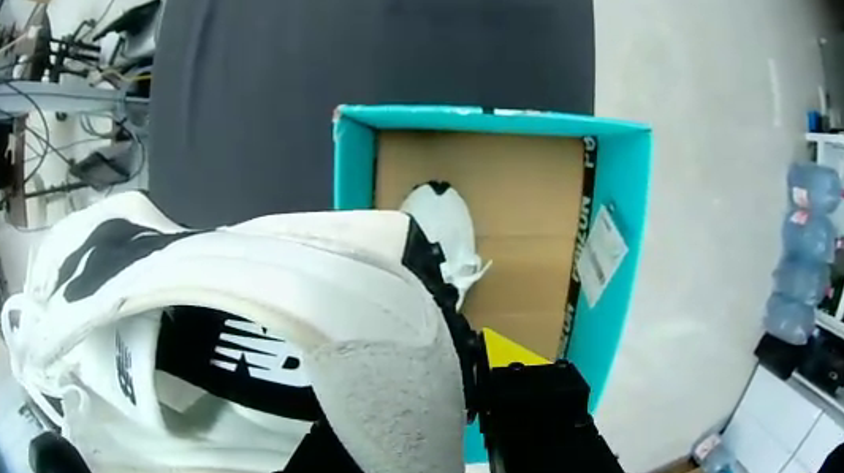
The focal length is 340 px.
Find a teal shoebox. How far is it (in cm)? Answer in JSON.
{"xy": [551, 185], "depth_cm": 42.7}
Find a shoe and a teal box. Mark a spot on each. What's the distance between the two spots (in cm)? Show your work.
Shoe: at (434, 203), depth ≈ 36.7 cm
Teal box: at (618, 146), depth ≈ 33.1 cm
Gap in the image plane ≈ 21.0 cm
Depth gap = 36.7 − 33.1 = 3.6 cm
Straight-line distance = √(gap in the image plane² + depth gap²) = √(21.0² + 3.6²) = 21.3 cm
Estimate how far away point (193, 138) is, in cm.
38.4
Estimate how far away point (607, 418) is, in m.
1.472
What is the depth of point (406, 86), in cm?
39.9
